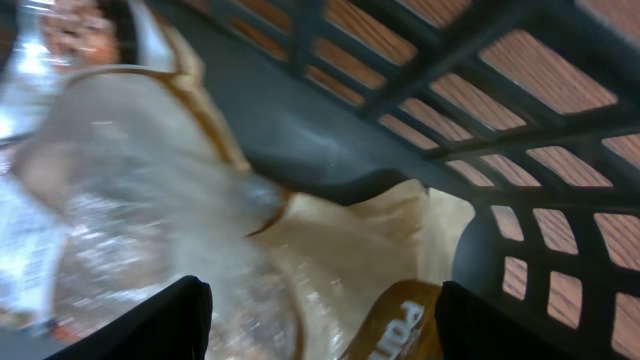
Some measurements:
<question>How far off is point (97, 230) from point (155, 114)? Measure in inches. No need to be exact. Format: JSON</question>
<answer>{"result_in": 2}</answer>
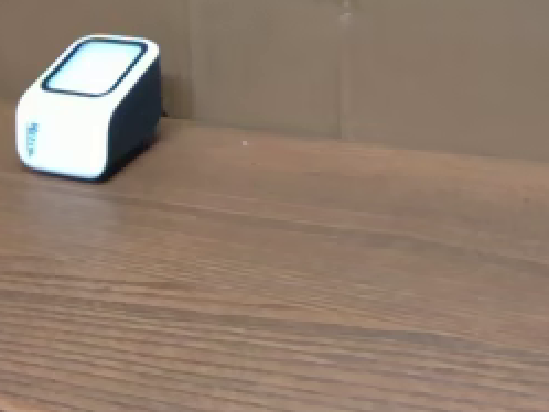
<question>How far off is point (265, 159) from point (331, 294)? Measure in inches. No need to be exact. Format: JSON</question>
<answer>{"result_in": 8}</answer>
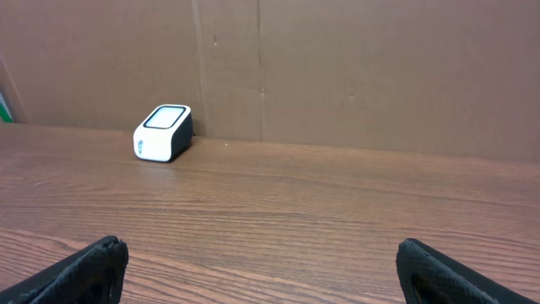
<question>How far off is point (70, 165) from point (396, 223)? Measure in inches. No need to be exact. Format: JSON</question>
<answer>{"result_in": 24}</answer>
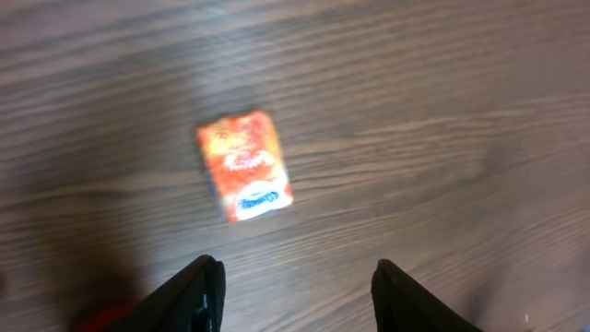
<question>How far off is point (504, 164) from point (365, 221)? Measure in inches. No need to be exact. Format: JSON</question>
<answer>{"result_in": 8}</answer>
